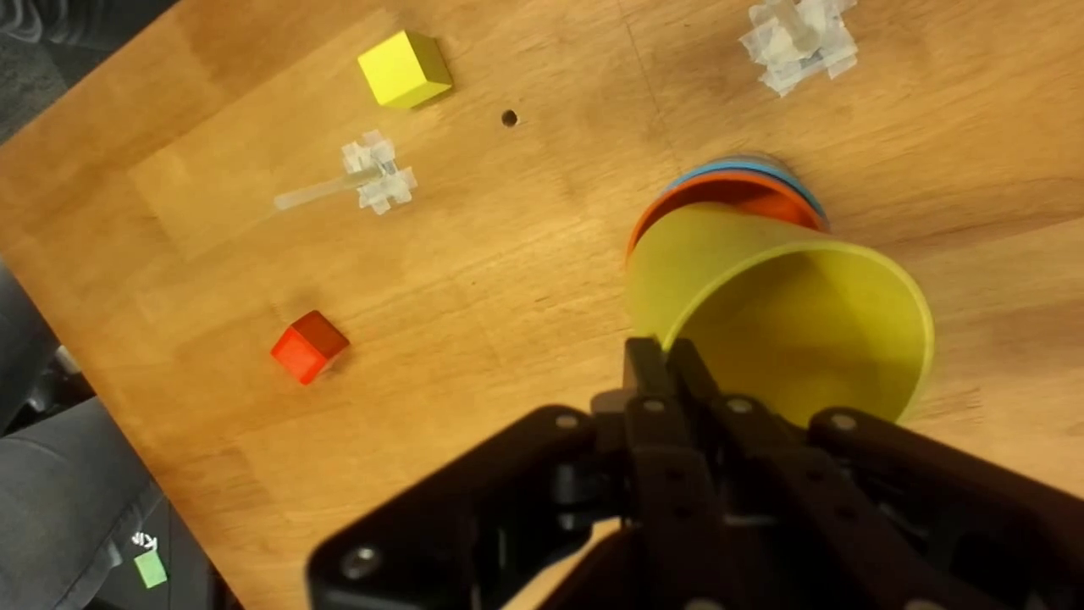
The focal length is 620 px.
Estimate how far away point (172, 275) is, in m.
0.50
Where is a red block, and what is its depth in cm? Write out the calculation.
Pixel: (311, 347)
Edge pixels: (285, 369), (331, 323)
Size in the image = sqrt((331 - 285)^2 + (369 - 323)^2) = 65 px
Real size: about 4.7 cm
Depth = focal length * real size / size in the image = 620 * 4.7 / 65 = 44.8 cm
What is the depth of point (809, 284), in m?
0.22
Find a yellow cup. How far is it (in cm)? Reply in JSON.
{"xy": [804, 339], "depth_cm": 21.8}
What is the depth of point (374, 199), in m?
0.41
